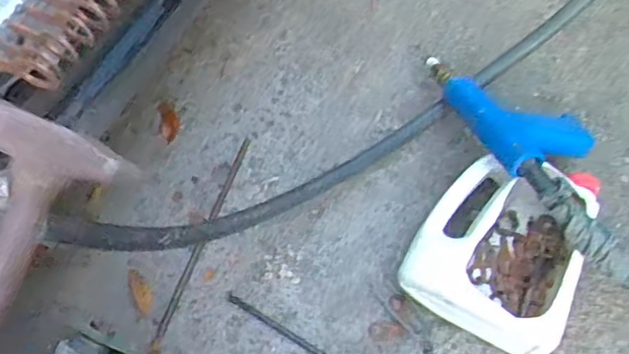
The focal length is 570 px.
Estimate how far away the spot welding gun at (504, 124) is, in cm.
78.2
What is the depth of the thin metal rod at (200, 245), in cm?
73.3
